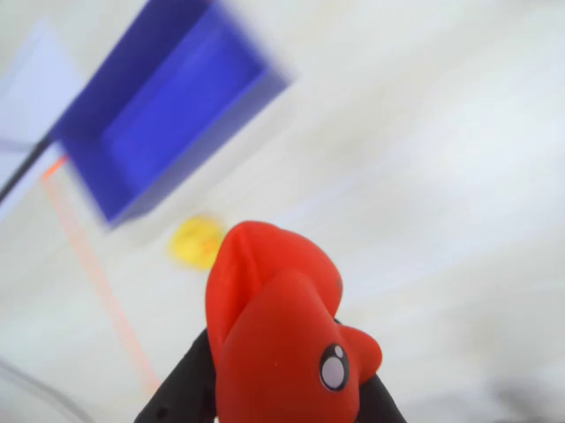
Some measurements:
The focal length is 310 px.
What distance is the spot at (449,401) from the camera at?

The spot at (449,401) is at a depth of 22.7 centimetres.

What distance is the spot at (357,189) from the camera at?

The spot at (357,189) is at a depth of 25.2 centimetres.

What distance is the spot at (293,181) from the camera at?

The spot at (293,181) is at a depth of 27.4 centimetres.

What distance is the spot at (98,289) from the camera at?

The spot at (98,289) is at a depth of 38.6 centimetres.

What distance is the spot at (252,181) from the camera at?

The spot at (252,181) is at a depth of 29.1 centimetres.

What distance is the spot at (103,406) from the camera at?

The spot at (103,406) is at a depth of 38.0 centimetres.

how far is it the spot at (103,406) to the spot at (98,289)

The distance of the spot at (103,406) from the spot at (98,289) is about 14.4 centimetres.

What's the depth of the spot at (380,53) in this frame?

The spot at (380,53) is at a depth of 23.8 centimetres.

